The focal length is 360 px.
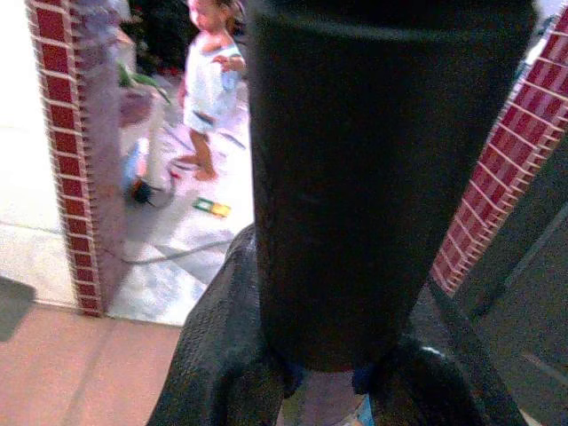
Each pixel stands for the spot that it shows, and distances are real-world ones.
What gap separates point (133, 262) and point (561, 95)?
109.5 cm

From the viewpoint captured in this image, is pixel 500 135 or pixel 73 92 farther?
pixel 500 135

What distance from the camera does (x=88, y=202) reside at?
0.69 m

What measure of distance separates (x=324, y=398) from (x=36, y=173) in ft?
2.48

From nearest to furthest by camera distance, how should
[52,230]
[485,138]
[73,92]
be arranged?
1. [485,138]
2. [73,92]
3. [52,230]

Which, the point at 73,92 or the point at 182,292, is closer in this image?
the point at 73,92

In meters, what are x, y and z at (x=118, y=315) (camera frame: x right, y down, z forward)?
(-0.423, 0.271, 0.895)

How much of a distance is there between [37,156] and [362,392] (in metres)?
0.74

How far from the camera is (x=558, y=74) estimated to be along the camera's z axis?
0.66m

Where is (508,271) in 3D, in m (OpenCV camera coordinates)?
(0.487, 0.136, 0.771)

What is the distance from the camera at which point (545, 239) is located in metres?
0.71

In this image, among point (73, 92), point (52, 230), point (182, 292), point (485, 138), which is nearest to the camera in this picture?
point (485, 138)

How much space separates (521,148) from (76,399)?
1.05 metres

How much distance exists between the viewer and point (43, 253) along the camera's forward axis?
76.6 centimetres

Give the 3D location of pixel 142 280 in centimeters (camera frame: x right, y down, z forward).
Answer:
(-40.1, 20.3, 99.5)

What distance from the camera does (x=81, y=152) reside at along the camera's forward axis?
0.62 m

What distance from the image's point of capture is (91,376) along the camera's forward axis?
0.77 meters

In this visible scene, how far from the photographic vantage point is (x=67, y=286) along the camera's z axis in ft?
2.67

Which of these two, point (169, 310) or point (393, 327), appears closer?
point (393, 327)

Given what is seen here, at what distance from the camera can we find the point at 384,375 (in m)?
0.06

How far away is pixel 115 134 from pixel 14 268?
38.5cm

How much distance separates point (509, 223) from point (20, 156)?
96.2cm

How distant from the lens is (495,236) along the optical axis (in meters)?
0.77
